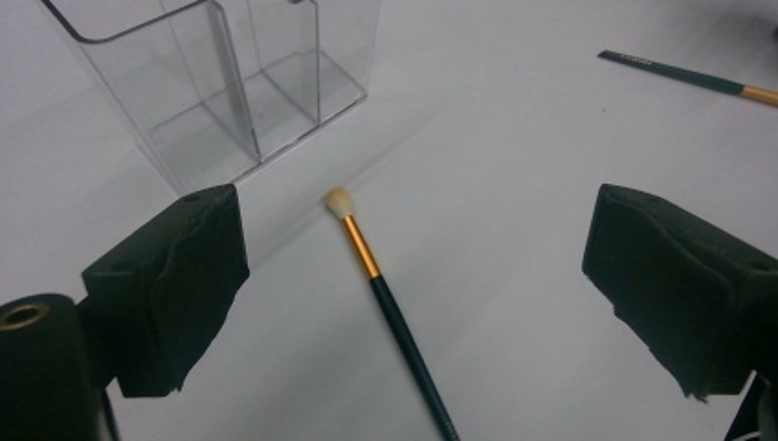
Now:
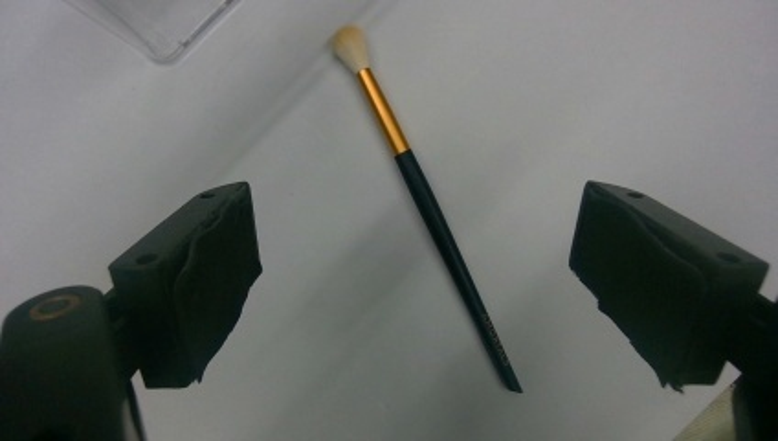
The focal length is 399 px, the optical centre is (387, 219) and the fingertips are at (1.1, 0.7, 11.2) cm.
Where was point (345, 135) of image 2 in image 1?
[330, 263]
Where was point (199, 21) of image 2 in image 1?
[229, 178]
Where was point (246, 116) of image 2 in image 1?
[251, 247]
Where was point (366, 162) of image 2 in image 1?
[342, 284]
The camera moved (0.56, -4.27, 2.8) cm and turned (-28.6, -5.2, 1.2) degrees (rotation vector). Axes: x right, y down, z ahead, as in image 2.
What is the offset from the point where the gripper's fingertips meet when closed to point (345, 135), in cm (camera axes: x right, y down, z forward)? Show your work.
In image 1: (330, 263)
Lens distortion: small
Corrected for the turn = (330, 263) rotated by (28.6, 5.2, -1.2) degrees = (363, 57)
Disparity in y = 57 − 135 = -78 px
Pixels from centre = 57 − 219 = -162 px
Depth = (focal length × move down − pixels from centre × move ahead) / disparity = (399 × (-4.27) − (-162) × 2.8) / (-78) = (-1703.73 − (-453.6)) / (-78) = -1250.13 / (-78) = 16.0 cm
Right of the camera = (x − centre x) × depth / focal length = (345 − 387) × 16.0 / 399 = -1.7 cm
Down from the camera = (y − centre y) × depth / focal length = (135 − 219) × 16.0 / 399 = -3.4 cm
From the fingertips = (right, down, depth) − fingertips = (-1.7, -3.4, 16.0) − (1.1, 0.7, 11.2) = (-2.8, -4.1, 4.8) cm
Is that point where the fingertips would close? no
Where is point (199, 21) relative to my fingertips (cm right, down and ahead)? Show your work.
In image 1: (229, 178)
Lens distortion: small
Corrected for the turn = (229, 178) rotated by (28.6, 5.2, -1.2) degrees = (240, -45)
Disparity in y = -45 − 21 = -66 px
Pixels from centre = -45 − 219 = -264 px
Depth = (focal length × move down − pixels from centre × move ahead) / disparity = (399 × (-4.27) − (-264) × 2.8) / (-66) = (-1703.73 − (-739.2)) / (-66) = -964.53 / (-66) = 14.6 cm
Right of the camera = (x − centre x) × depth / focal length = (199 − 387) × 14.6 / 399 = -6.9 cm
Down from the camera = (y − centre y) × depth / focal length = (21 − 219) × 14.6 / 399 = -7.2 cm
From the fingertips = (right, down, depth) − fingertips = (-6.9, -7.2, 14.6) − (1.1, 0.7, 11.2) = (-8.0, -7.9, 3.4) cm
Is that point where the fingertips would close? no
